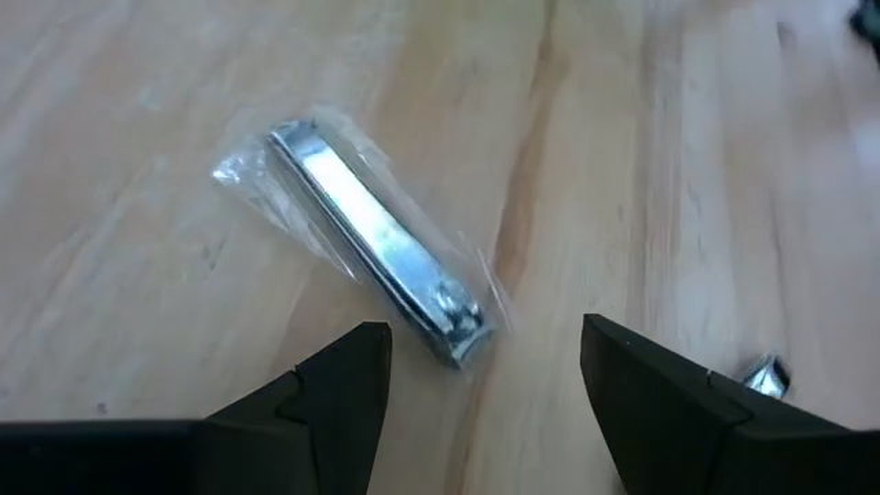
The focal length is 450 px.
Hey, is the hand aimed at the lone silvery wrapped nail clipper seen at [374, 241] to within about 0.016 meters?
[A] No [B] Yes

A

